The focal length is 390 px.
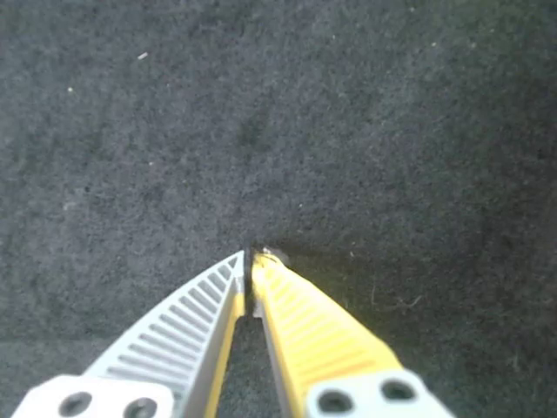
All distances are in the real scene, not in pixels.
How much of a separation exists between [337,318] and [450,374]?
0.203ft

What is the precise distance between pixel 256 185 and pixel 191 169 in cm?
2.1

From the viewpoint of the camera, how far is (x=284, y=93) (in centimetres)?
11.7

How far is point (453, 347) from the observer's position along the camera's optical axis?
12.6 centimetres

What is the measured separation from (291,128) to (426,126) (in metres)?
0.04

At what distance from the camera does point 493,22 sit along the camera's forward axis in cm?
11.1

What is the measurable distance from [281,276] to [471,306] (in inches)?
2.45

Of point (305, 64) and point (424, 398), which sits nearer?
point (424, 398)

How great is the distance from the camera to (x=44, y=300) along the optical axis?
13.2 cm

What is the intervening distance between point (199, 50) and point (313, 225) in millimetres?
62

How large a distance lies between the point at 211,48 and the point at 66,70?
4.5 centimetres

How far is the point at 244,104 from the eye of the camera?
118mm

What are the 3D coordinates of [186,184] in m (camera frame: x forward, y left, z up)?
(0.123, 0.026, 0.006)

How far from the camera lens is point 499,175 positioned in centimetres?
11.8

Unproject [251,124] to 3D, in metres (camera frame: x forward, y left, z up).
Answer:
(0.119, 0.005, 0.024)

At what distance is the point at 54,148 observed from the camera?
4.88 inches

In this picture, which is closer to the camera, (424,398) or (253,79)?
(424,398)

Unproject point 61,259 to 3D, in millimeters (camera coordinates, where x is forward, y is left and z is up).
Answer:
(130, 68, -18)

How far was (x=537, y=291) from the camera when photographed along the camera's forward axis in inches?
4.81

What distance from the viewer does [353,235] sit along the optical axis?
12.2 centimetres

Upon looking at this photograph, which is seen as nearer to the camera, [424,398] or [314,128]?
[424,398]
